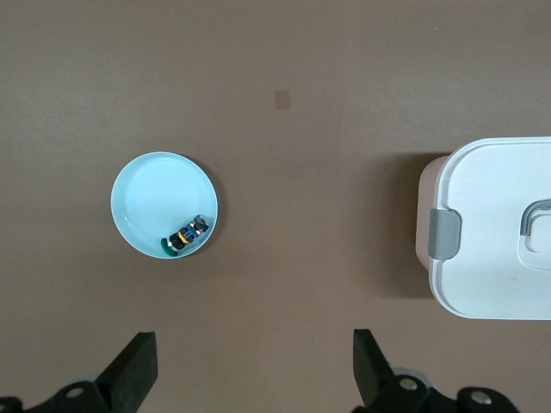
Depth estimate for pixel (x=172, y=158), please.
0.57 metres
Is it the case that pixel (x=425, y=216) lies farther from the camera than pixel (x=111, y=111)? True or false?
false
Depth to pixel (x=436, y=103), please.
0.54 metres
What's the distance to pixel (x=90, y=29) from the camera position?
0.54 metres
